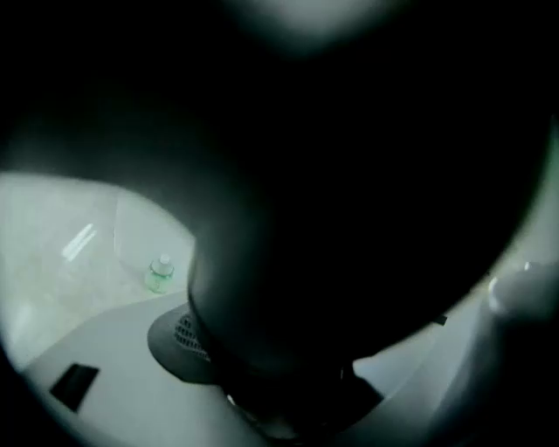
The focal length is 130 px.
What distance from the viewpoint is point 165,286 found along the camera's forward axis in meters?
0.392

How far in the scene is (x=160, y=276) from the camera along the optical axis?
0.361 metres
